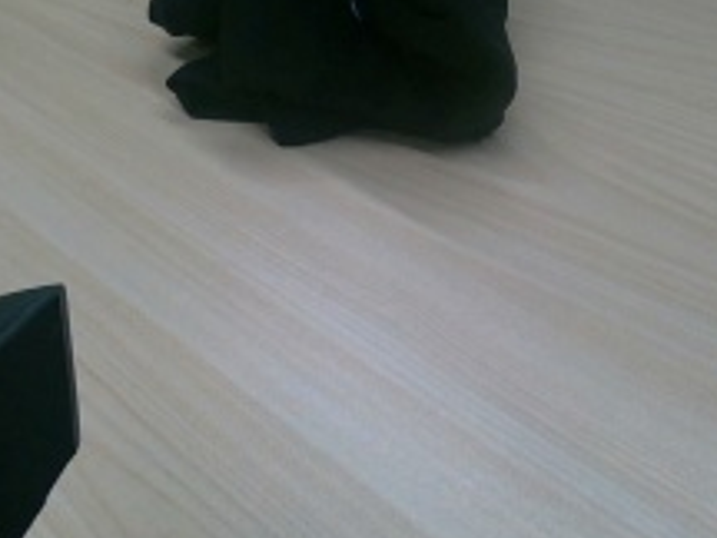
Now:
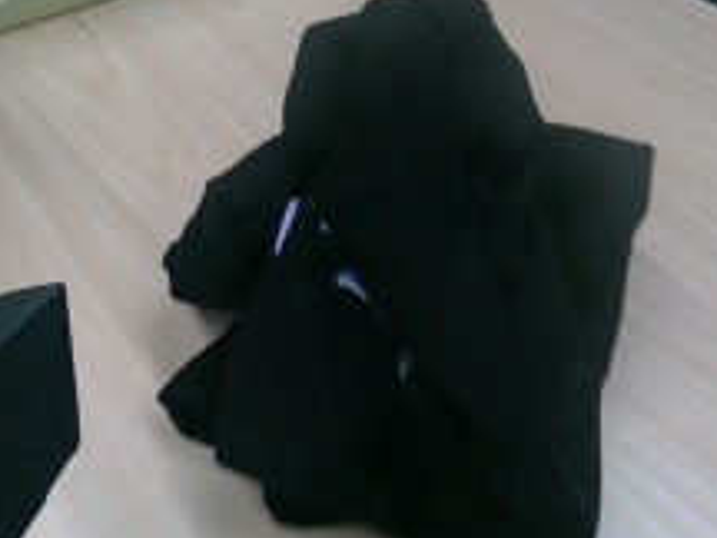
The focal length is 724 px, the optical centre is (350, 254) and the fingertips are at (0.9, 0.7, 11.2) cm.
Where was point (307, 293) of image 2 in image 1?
out of view
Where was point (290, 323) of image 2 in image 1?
out of view
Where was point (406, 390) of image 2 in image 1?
[360, 18]
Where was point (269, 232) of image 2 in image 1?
out of view
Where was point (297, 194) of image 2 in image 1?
out of view
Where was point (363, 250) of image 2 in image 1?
out of view
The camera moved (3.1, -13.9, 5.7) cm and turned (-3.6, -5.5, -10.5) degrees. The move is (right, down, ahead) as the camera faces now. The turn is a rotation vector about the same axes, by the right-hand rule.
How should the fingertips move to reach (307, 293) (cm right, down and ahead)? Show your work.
Same point in image 1: out of view, so can't triangulate
Depth: about 20.5 cm
Right of the camera = (x - centre x) * depth / focal length = (307 - 350) * 20.5 / 724 = -1.2 cm
Down from the camera = (y - centre y) * depth / focal length = (293 - 254) * 20.5 / 724 = 1.1 cm
From the fingertips = (right, down, depth) - fingertips = (-1.2, 1.1, 20.5) - (0.9, 0.7, 11.2) = (-2.1, 0.4, 9.3) cm
Between the fingers? no
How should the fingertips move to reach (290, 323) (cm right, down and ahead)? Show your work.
Same point in image 1: out of view, so can't triangulate
Depth: about 20.3 cm
Right of the camera = (x - centre x) * depth / focal length = (290 - 350) * 20.3 / 724 = -1.7 cm
Down from the camera = (y - centre y) * depth / focal length = (323 - 254) * 20.3 / 724 = 1.9 cm
From the fingertips = (right, down, depth) - fingertips = (-1.7, 1.9, 20.3) - (0.9, 0.7, 11.2) = (-2.6, 1.2, 9.1) cm
Between the fingers? no
